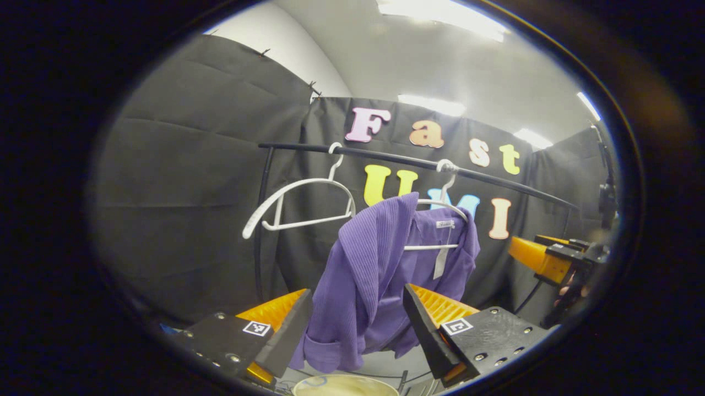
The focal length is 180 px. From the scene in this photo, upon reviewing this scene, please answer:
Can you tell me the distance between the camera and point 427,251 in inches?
13.27

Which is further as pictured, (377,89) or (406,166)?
(377,89)

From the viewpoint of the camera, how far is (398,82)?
240.0 centimetres

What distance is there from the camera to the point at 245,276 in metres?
0.856

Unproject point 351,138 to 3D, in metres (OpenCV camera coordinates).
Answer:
(-0.010, -0.513, 1.204)

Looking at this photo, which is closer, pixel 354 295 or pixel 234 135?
pixel 354 295

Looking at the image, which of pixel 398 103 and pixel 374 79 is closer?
pixel 398 103

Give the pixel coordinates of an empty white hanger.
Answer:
(300, 205)

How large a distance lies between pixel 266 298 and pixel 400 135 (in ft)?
5.446

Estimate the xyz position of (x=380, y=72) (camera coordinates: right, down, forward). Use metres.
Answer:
(0.479, -2.508, 2.218)

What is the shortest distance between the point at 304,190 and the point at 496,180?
1.100m

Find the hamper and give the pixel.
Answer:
(345, 384)

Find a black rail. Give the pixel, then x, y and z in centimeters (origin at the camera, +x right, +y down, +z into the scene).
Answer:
(495, 182), at (31.9, -4.5, 29.3)

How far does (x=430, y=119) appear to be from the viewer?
1122 mm

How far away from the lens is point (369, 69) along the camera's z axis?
219.3 cm

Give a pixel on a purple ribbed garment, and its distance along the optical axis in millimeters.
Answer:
[374, 275], 234 millimeters

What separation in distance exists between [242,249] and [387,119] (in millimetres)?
1415

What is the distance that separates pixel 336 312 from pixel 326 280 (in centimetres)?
7.0

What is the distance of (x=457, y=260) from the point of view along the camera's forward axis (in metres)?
0.350

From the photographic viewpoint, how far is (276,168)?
1067 millimetres

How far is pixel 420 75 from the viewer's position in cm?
201.3
